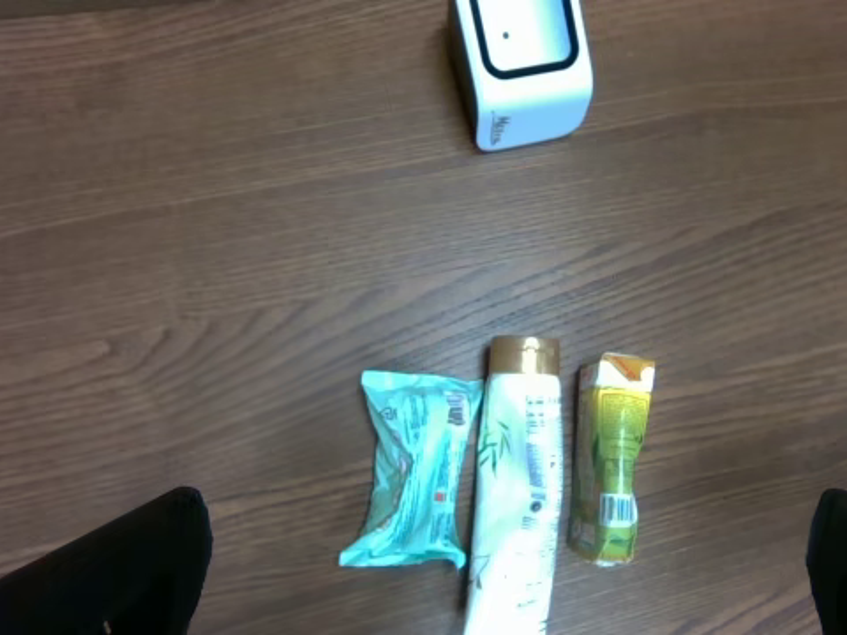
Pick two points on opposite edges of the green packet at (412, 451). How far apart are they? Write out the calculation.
True size ≈ 12.1 cm
Edge pixels: (401, 564), (421, 376)
Size in pixels = √((421 − 401)² + (564 − 376)²) = 189 px
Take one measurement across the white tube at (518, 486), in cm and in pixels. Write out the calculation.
True size ≈ 5.5 cm
Edge pixels: (477, 484), (562, 490)
Size in pixels = √((562 − 477)² + (490 − 484)²) = 85 px
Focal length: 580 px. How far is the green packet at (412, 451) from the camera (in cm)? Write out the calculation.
Distance = focal length × true size ÷ size in pixels = 580 × 12.1 ÷ 189 = 37.1 cm
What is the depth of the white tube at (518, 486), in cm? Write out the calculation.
Distance = focal length × true size ÷ size in pixels = 580 × 5.5 ÷ 85 = 37.5 cm
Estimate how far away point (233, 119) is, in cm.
43.4
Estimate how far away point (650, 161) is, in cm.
47.8
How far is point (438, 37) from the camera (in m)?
0.47
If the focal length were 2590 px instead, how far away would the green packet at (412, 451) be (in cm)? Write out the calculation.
Distance = focal length × true size ÷ size in pixels = 2590 × 12.1 ÷ 189 = 165.8 cm
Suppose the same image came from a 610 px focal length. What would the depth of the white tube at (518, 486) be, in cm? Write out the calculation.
Distance = focal length × true size ÷ size in pixels = 610 × 5.5 ÷ 85 = 39.5 cm
